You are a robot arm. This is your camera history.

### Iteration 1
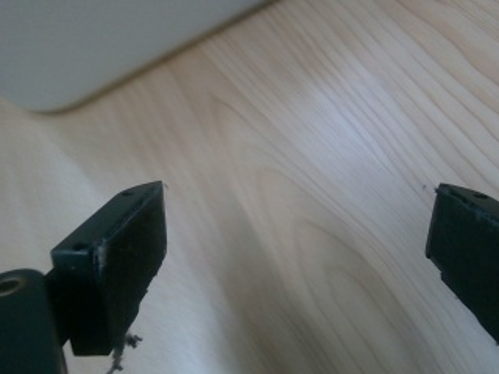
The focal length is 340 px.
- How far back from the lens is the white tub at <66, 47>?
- The white tub at <66, 47> is at a depth of 153 millimetres.
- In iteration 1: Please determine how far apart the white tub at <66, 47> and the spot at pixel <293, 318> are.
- Taking depth into account, the white tub at <66, 47> and the spot at pixel <293, 318> are 150 millimetres apart.

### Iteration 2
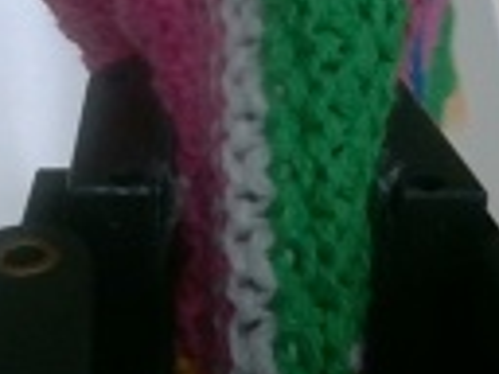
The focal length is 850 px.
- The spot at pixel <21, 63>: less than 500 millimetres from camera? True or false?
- True.
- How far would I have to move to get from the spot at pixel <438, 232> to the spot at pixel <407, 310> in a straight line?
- A straight line from the spot at pixel <438, 232> to the spot at pixel <407, 310> would be 8 millimetres long.
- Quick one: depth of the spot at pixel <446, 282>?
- The distance from the camera to the spot at pixel <446, 282> is 79 millimetres.
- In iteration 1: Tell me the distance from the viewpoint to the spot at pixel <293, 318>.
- The spot at pixel <293, 318> is at a depth of 125 millimetres.

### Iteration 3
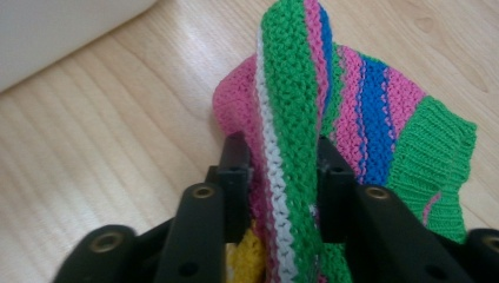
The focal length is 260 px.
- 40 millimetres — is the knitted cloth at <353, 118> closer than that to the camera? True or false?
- False.
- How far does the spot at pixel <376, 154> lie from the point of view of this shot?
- The estimated depth of the spot at pixel <376, 154> from the camera is 92 millimetres.
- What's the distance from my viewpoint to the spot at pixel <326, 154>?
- The camera sees the spot at pixel <326, 154> at a depth of 79 millimetres.
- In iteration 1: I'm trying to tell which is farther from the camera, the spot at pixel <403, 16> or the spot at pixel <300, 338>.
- Measured from the camera, the farther of the spot at pixel <403, 16> and the spot at pixel <300, 338> is the spot at pixel <403, 16>.
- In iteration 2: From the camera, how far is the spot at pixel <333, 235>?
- The spot at pixel <333, 235> is at a depth of 76 millimetres.
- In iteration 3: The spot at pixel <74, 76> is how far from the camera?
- Along the camera's viewing axis, the spot at pixel <74, 76> is 112 millimetres out.
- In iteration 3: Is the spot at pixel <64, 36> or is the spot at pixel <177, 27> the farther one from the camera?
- Looking at the spot at pixel <64, 36> and the spot at pixel <177, 27>, the one further back is the spot at pixel <177, 27>.
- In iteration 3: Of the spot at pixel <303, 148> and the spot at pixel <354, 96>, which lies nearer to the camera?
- The nearer to the camera, of the spot at pixel <303, 148> and the spot at pixel <354, 96>, is the spot at pixel <303, 148>.
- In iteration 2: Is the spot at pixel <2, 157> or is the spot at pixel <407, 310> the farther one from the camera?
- Seen from the camera, of the spot at pixel <2, 157> and the spot at pixel <407, 310> the further one is the spot at pixel <2, 157>.
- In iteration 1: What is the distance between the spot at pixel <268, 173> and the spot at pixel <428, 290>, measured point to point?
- A string stretched from the spot at pixel <268, 173> to the spot at pixel <428, 290> would measure 77 millimetres.
